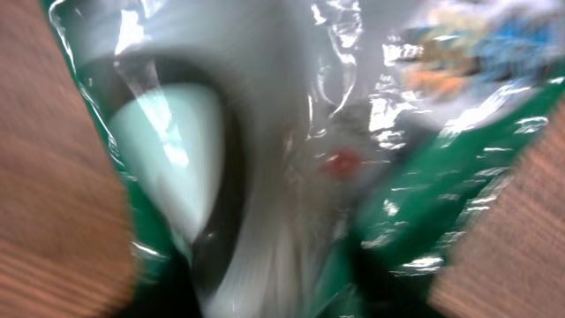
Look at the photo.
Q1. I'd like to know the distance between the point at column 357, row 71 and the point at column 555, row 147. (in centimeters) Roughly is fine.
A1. 7

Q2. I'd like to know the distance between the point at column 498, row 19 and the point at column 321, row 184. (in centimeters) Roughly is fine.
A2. 6

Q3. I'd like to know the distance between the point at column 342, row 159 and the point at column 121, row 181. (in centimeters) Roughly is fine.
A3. 7

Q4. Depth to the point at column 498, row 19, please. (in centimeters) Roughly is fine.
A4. 7

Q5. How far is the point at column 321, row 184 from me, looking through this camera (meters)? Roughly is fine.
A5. 0.09

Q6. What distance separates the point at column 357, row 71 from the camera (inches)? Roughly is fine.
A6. 3

